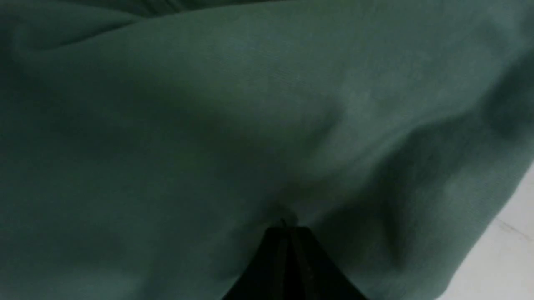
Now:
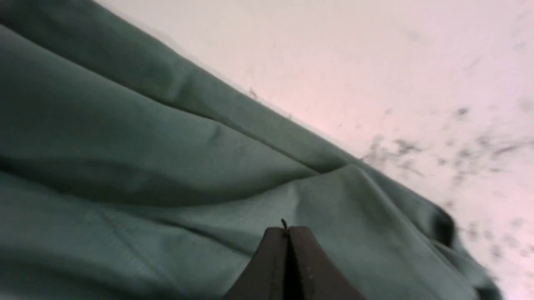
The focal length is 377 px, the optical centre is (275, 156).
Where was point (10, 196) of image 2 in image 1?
out of view
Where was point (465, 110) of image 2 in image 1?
out of view
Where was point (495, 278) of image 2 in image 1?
out of view
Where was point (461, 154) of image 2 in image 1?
out of view
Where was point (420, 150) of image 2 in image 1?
out of view
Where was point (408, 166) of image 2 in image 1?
out of view
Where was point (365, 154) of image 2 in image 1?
out of view
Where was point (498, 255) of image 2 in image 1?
out of view
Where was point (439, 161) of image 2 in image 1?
out of view
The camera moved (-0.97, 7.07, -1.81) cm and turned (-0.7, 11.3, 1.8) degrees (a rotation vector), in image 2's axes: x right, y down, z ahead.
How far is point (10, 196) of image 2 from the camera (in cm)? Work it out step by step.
Match in image 1: out of view, so can't triangulate
Estimated depth ~ 17.7 cm
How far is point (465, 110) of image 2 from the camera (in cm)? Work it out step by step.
Match in image 1: out of view, so can't triangulate
Estimated depth ~ 17.1 cm
